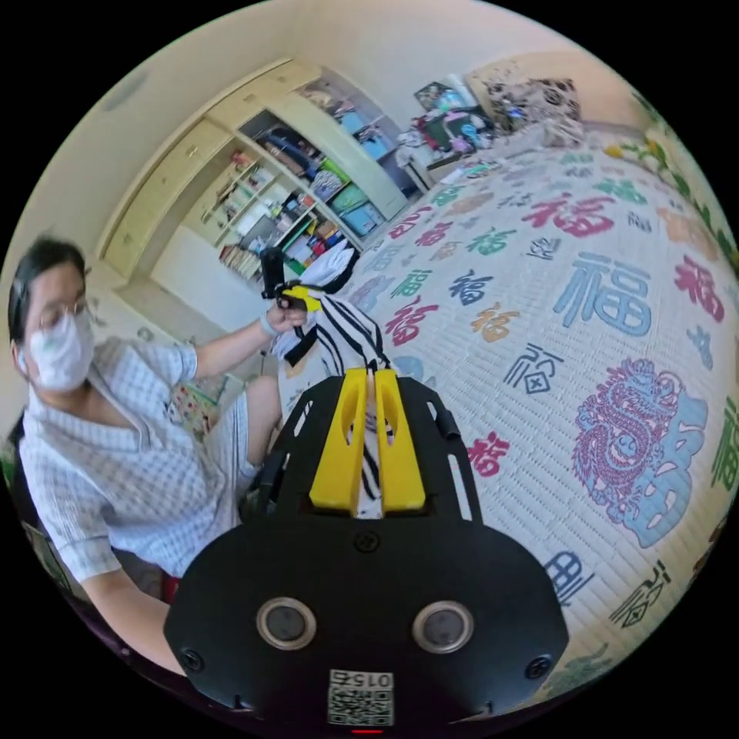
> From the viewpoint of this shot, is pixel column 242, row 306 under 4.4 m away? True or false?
True.
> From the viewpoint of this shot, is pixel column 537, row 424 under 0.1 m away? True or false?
False.
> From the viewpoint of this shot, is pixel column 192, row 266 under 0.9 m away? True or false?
False.
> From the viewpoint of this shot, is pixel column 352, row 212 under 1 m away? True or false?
False.
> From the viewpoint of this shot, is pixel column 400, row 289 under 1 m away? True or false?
True.
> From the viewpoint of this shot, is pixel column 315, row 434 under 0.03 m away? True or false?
False.
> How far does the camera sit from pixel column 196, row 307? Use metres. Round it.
2.2 m.
